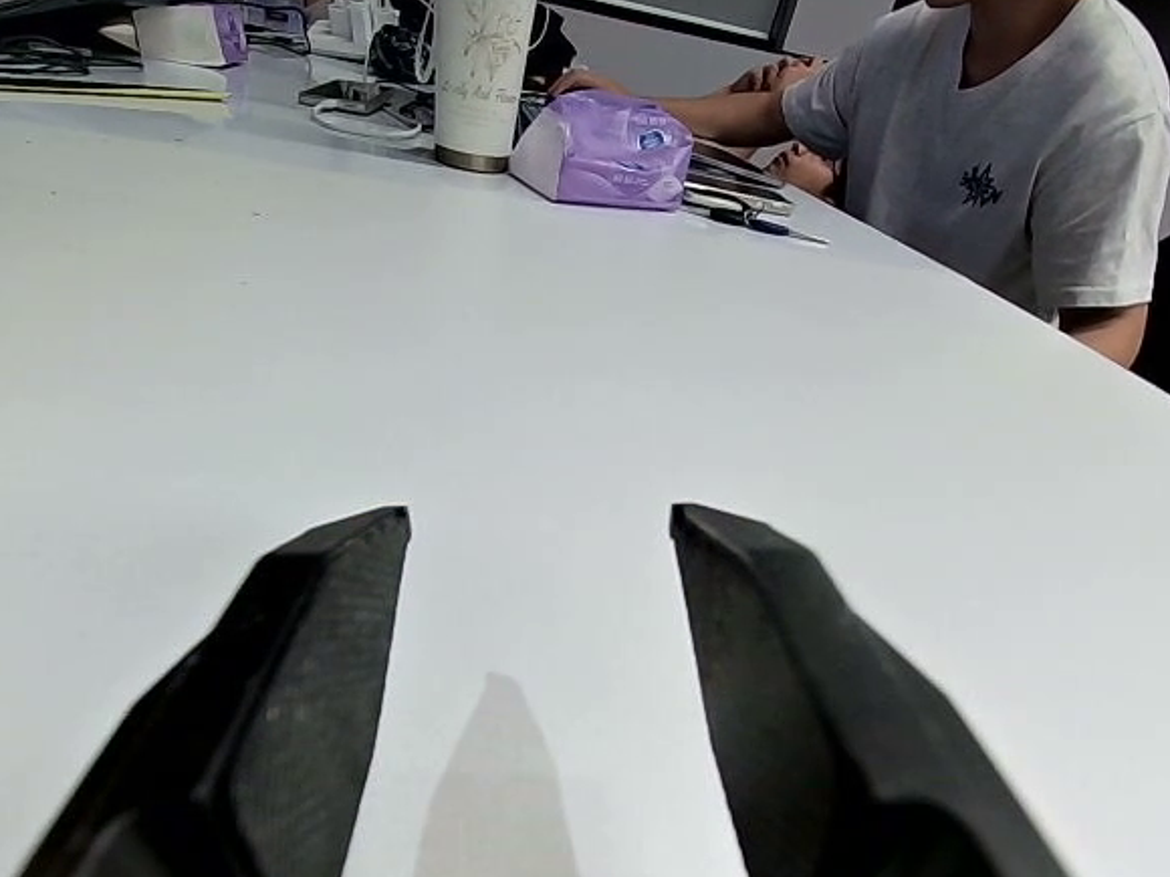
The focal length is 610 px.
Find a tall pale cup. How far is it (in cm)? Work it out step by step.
Position in the image: (485, 65)
Opposite edges: (434, 69), (523, 69)
Size in the image = 523 - 434 = 89 px
Physical size: about 6.7 cm
Depth = focal length * physical size / size in the image = 610 * 6.7 / 89 = 45.9 cm
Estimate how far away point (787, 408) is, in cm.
25.5
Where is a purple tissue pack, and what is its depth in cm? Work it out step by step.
Position in the image: (604, 152)
Opposite edges: (519, 140), (690, 159)
Size in the image = sqrt((690 - 519)^2 + (159 - 140)^2) = 172 px
Physical size: about 13.3 cm
Depth = focal length * physical size / size in the image = 610 * 13.3 / 172 = 47.2 cm
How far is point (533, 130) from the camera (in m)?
0.469
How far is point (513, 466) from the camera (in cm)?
18.5
